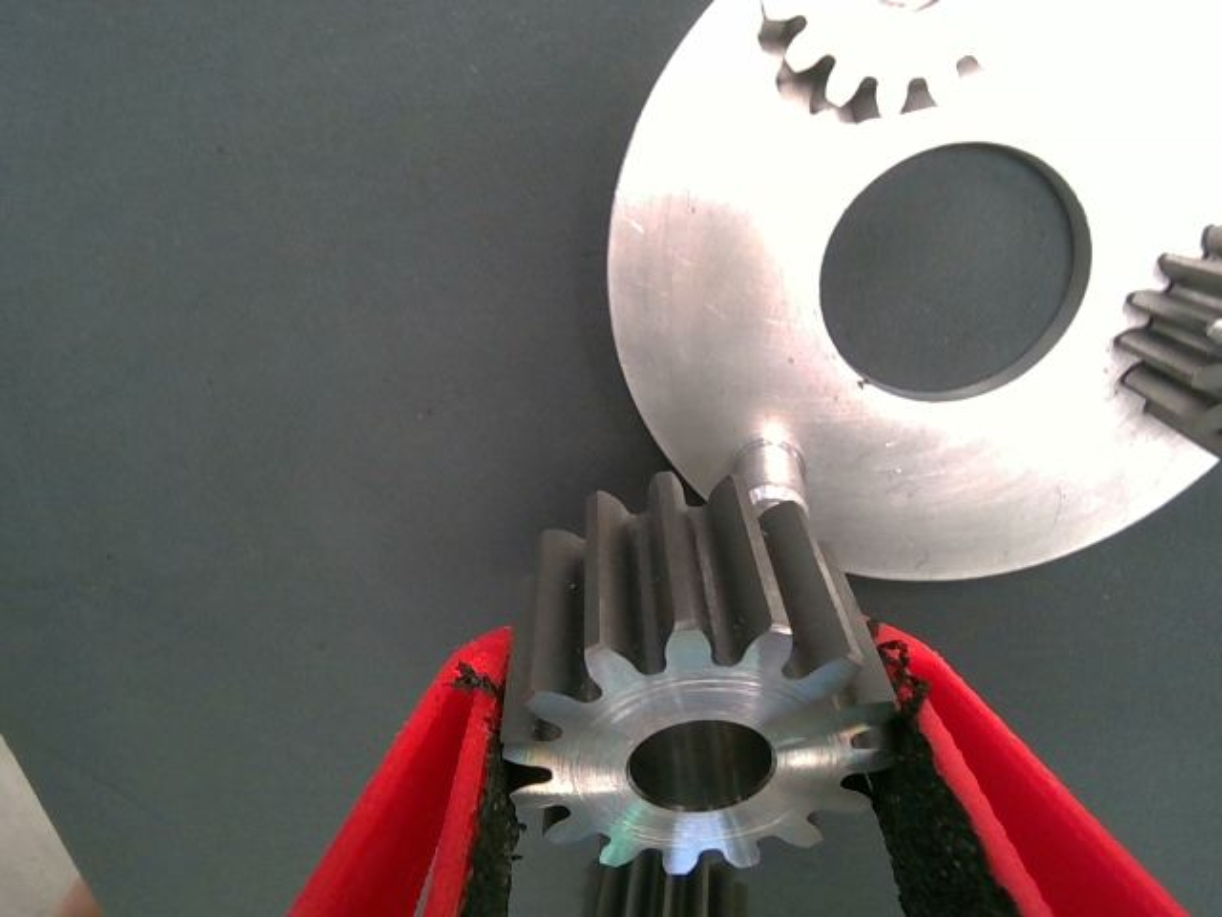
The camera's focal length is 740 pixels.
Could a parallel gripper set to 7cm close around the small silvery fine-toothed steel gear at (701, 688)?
Yes
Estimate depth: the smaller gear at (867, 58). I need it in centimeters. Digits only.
10.9
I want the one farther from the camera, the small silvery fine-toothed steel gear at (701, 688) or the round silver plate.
round silver plate
